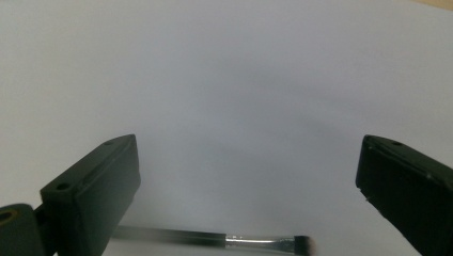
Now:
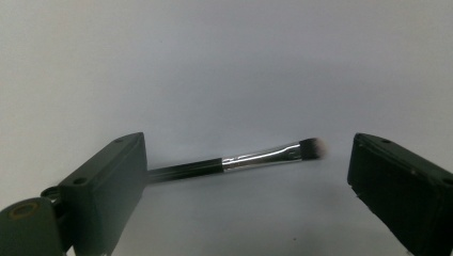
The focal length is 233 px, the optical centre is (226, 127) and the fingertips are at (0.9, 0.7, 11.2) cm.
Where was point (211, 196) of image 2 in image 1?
out of view
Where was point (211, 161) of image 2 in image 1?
[214, 234]
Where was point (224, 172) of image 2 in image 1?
[226, 248]
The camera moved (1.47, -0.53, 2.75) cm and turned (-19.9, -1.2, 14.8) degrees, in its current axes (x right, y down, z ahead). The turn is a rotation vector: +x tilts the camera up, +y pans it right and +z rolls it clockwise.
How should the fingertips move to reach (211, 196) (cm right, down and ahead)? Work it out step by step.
Same point in image 1: out of view, so can't triangulate
Depth by eye ≈ 12.2 cm
Right of the camera = (x - centre x) * depth / focal length = (211 - 226) * 12.2 / 233 = -0.8 cm
Down from the camera = (y - centre y) * depth / focal length = (196 - 127) * 12.2 / 233 = 3.6 cm
Offset = (right, down, depth) - fingertips = (-0.8, 3.6, 12.2) - (0.9, 0.7, 11.2) = (-1.7, 2.9, 1.0) cm
Would closing now pinch that exact spot? no
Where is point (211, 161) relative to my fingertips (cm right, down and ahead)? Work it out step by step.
Same point in image 1: (214, 234)
Lens distortion: small
Corrected for the turn = (214, 234) rotated by (19.9, 1.2, -14.8) degrees = (235, 146)
Shift in x = 235 - 211 = 24 px
Pixels from centre = 235 - 226 = 9 px
Depth = (focal length * move right - pixels from centre * move ahead) / shift = (233 * 1.47 - 9 * 2.75) / 24 = (342.51 - 24.75) / 24 = 317.76 / 24 = 13.2 cm
Right of the camera = (x - centre x) * depth / focal length = (211 - 226) * 13.2 / 233 = -0.8 cm
Down from the camera = (y - centre y) * depth / focal length = (161 - 127) * 13.2 / 233 = 1.9 cm
Offset = (right, down, depth) - fingertips = (-0.8, 1.9, 13.2) - (0.9, 0.7, 11.2) = (-1.7, 1.2, 2.0) cm
Would closing now pinch that exact spot? no
